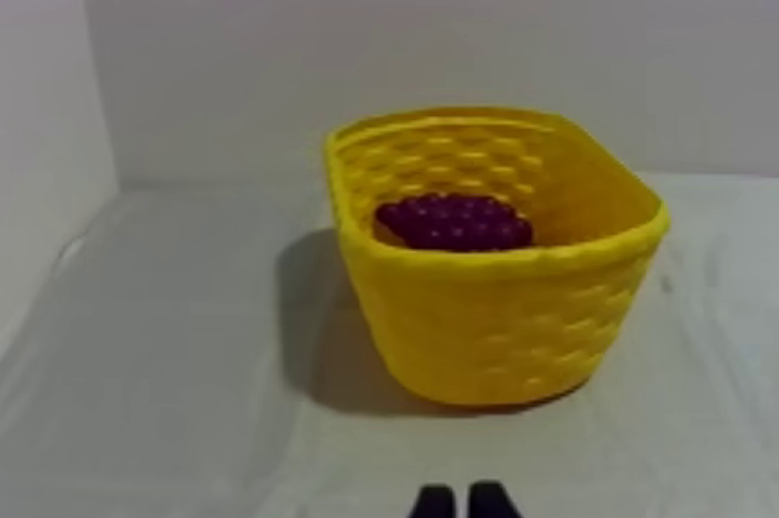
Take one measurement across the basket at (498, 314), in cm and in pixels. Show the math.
Actual span: about 17.7 cm
Edge pixels: (349, 275), (667, 229)
Span in pixels = sqrt((667 - 349)^2 + (275 - 229)^2) = 321 px
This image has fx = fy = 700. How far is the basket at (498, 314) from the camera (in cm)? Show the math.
Depth = focal length * actual span / span in pixels = 700 * 17.7 / 321 = 38.6 cm
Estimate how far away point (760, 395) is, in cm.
42.2
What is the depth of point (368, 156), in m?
0.512
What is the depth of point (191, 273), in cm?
56.0
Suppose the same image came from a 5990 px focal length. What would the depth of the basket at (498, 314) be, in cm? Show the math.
Depth = focal length * actual span / span in pixels = 5990 * 17.7 / 321 = 330.3 cm
